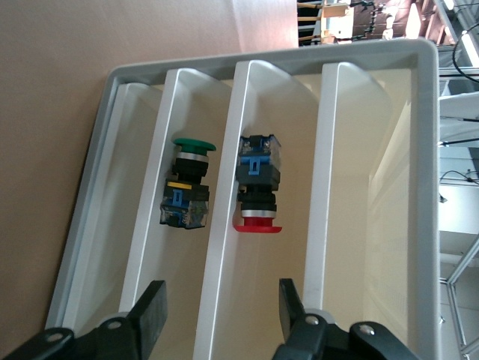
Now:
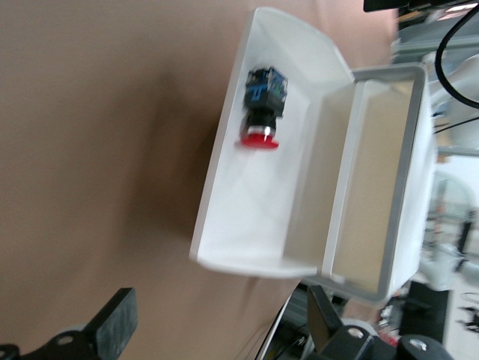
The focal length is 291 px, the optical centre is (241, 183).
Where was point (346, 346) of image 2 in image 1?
on the gripper
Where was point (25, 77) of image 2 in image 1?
out of view
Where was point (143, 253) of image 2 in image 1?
out of view
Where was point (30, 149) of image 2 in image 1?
out of view
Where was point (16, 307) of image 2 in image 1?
out of view
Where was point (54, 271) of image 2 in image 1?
out of view
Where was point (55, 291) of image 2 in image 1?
out of view
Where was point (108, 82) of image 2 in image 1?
out of view
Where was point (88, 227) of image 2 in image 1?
out of view
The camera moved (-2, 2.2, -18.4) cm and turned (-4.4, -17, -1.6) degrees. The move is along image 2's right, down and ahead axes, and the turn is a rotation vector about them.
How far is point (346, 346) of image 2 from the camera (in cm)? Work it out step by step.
In image 1: it moves with the camera, so can't triangulate
Estimated depth: about 9.7 cm
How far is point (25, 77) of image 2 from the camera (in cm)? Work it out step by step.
In image 1: out of view, so can't triangulate
Estimated depth: about 26.4 cm
